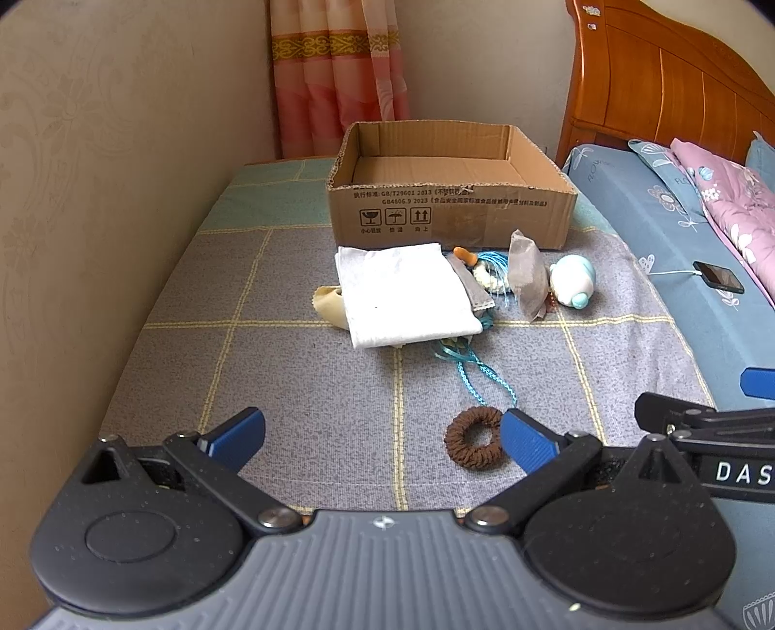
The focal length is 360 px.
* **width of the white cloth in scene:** 9.6 cm.
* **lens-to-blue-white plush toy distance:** 29.4 cm.
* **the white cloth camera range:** 28.1 cm.
